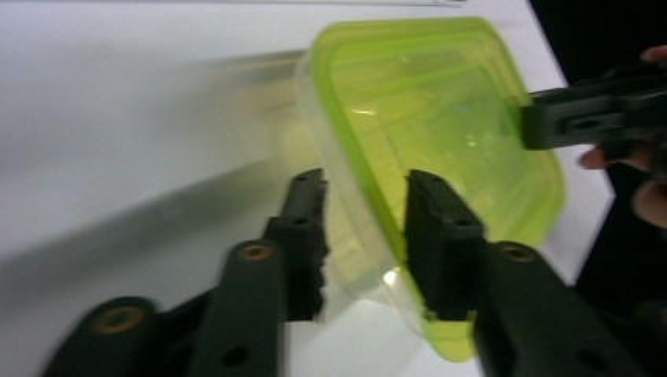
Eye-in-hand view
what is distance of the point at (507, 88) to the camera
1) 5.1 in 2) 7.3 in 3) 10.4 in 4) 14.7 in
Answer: 2
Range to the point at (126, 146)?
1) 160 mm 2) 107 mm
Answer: 2
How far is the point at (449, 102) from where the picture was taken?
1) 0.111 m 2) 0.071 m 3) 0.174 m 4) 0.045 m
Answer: 3
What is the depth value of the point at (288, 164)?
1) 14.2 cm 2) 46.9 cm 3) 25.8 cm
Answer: 1
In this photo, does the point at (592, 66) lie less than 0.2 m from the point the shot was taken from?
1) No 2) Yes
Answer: 1
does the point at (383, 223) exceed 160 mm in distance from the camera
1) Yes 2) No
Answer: 2
